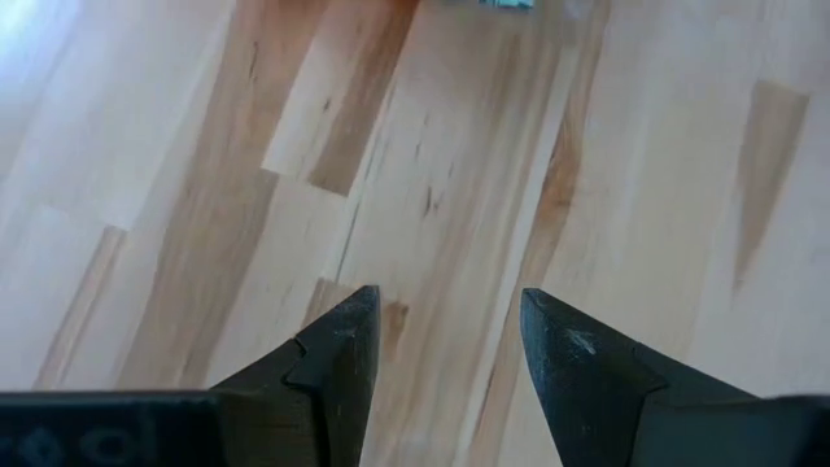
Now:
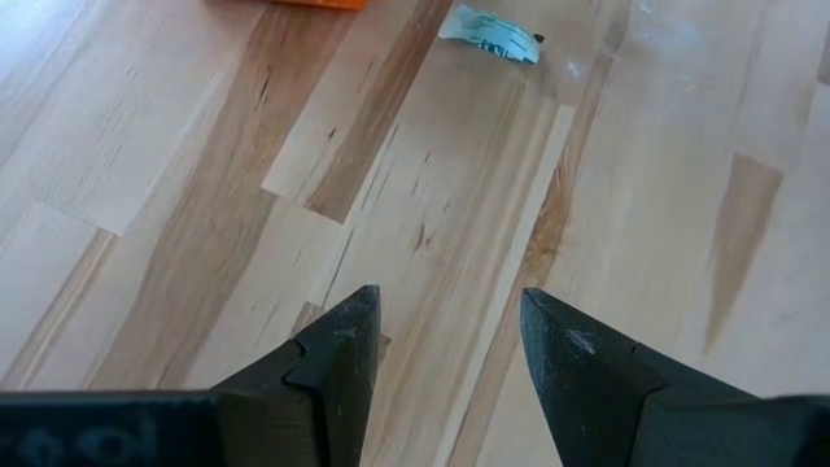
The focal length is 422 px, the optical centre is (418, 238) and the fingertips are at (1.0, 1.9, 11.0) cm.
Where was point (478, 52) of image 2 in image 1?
[469, 3]
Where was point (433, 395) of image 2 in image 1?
[457, 358]
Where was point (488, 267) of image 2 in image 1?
[500, 227]
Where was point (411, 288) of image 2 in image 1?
[424, 255]
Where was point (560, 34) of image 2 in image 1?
out of view
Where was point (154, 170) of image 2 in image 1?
[153, 162]
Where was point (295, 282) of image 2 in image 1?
[305, 260]
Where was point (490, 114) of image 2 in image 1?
[489, 66]
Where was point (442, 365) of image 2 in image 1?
[463, 328]
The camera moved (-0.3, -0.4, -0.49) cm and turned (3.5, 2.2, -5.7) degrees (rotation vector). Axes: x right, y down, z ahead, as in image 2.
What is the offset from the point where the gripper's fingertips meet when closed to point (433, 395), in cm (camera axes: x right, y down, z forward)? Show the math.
In image 1: (457, 358)
Lens distortion: small
With the camera's turn undone = (457, 358) rotated by (-3.5, -2.2, 5.7) degrees = (428, 389)
Parallax in y = 389 - 395 = -6 px, too small to triangulate
Depth by eye ≈ 19.0 cm
Right of the camera = (x - centre x) × depth / focal length = (433 - 418) × 19.0 / 422 = 0.7 cm
Down from the camera = (y - centre y) × depth / focal length = (395 - 238) × 19.0 / 422 = 7.1 cm
From the fingertips = (right, down, depth) - fingertips = (0.7, 7.1, 19.0) - (1.0, 1.9, 11.0) = (-0.3, 5.2, 8.0) cm
If I closed now, would that point be between the fingertips? no
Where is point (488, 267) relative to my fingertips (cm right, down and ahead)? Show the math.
In image 1: (500, 227)
Lens distortion: small
With the camera's turn undone = (500, 227) rotated by (-3.5, -2.2, 5.7) degrees = (483, 260)
Parallax in y = 260 - 267 = -7 px, too small to triangulate
Depth by eye ≈ 20.4 cm
Right of the camera = (x - centre x) × depth / focal length = (488 - 418) × 20.4 / 422 = 3.4 cm
Down from the camera = (y - centre y) × depth / focal length = (267 - 238) × 20.4 / 422 = 1.4 cm
From the fingertips = (right, down, depth) - fingertips = (3.4, 1.4, 20.4) - (1.0, 1.9, 11.0) = (2.4, -0.5, 9.4) cm
If I closed now, would that point be between the fingertips? no
